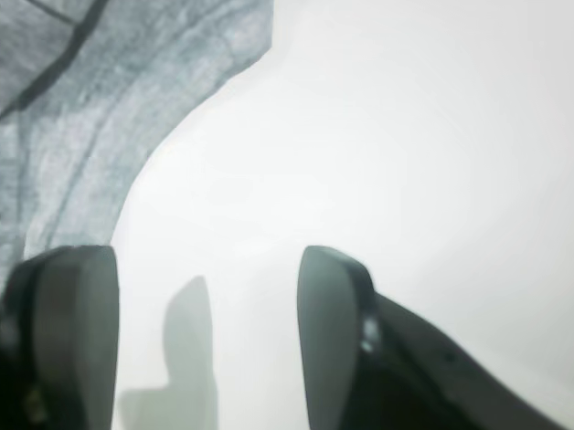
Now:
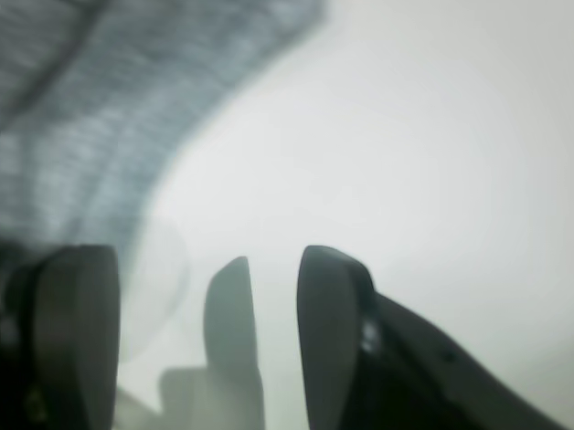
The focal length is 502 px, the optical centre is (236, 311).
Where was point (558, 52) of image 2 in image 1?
out of view
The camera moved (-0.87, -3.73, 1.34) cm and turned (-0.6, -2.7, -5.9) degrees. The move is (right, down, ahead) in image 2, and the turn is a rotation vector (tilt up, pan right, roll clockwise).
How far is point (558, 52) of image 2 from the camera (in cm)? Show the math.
Same point in image 1: out of view, so can't triangulate
Depth ≈ 15.5 cm
